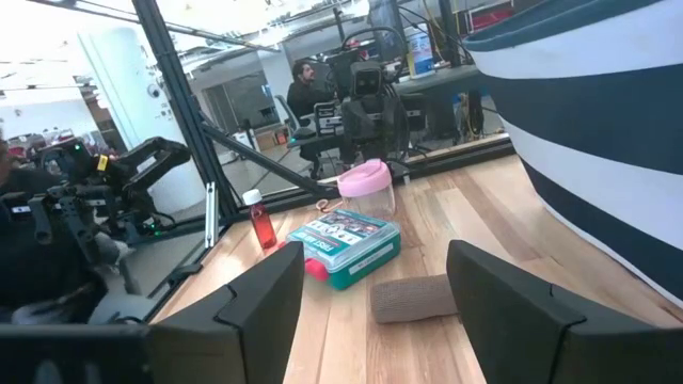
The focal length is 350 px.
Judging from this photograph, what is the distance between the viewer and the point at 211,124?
0.78 metres

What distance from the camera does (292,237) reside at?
522 mm

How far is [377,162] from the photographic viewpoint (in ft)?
1.98

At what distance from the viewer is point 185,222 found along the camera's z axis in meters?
0.88

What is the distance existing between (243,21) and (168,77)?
4151 mm

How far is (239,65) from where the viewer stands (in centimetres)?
441.2

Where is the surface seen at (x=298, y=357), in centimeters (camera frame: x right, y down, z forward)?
(-4.6, 16.9, 35.5)

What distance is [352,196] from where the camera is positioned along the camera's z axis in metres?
0.57

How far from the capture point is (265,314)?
6.9 centimetres

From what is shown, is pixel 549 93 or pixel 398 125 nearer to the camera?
pixel 549 93

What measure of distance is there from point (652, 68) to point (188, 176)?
13.115ft

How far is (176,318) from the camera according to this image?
61mm

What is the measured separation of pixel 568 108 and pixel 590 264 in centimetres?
20.3

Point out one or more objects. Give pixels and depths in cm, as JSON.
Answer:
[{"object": "pink round roll", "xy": [366, 184], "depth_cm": 56.1}, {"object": "brown cylindrical bar", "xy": [414, 297], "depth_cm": 34.4}, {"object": "green-white-red box", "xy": [344, 248], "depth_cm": 44.5}, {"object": "pale wooden desk", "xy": [352, 341], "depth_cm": 35.4}, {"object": "navy-and-white striped tub", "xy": [598, 139], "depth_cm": 23.4}, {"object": "tiny red bottle", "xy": [259, 223], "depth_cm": 63.0}]

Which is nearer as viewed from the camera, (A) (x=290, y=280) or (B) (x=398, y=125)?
(A) (x=290, y=280)

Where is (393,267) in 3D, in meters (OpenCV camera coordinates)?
(0.067, 0.098, 0.461)

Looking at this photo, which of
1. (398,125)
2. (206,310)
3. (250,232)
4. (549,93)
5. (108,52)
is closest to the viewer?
(206,310)

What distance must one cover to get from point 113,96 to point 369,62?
3765 mm
